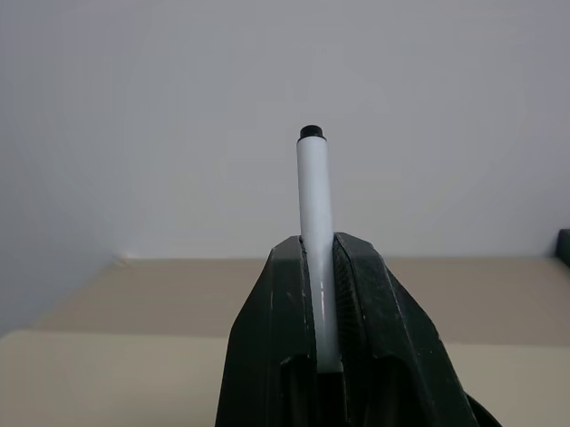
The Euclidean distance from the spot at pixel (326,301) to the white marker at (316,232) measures 0.018 m.
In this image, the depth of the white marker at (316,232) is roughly 0.091 m.
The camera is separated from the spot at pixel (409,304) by 0.064 m.
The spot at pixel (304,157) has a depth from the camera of 0.102 m.
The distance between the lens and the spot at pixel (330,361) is 0.074 m.
